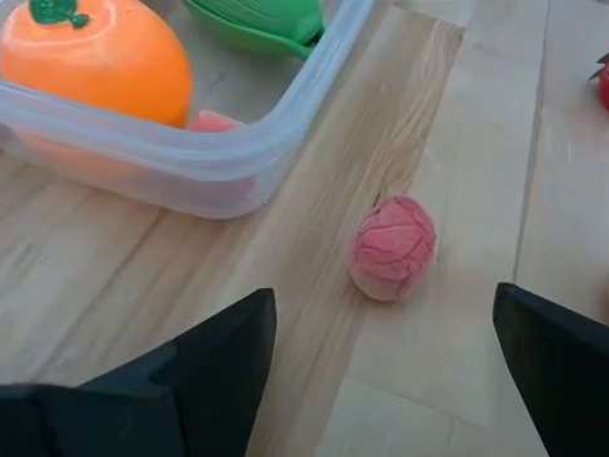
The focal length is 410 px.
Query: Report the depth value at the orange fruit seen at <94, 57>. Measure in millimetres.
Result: 115 mm
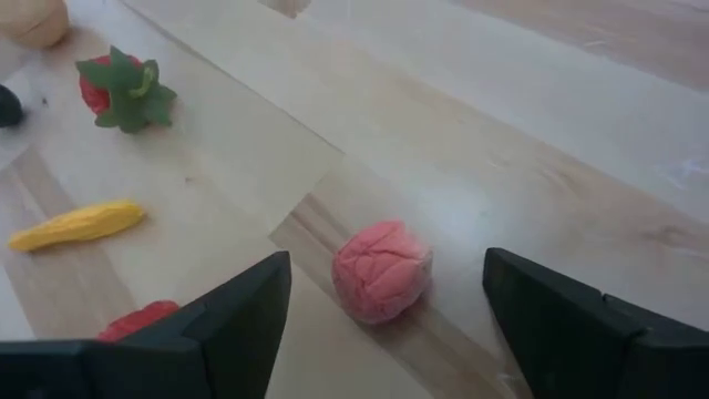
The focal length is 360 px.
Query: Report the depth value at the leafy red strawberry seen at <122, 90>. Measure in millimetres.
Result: 153 mm
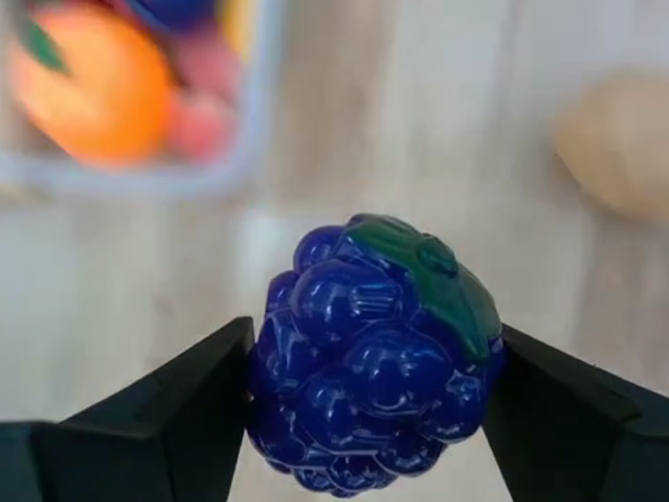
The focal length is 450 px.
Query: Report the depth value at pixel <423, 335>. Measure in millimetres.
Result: 79 mm
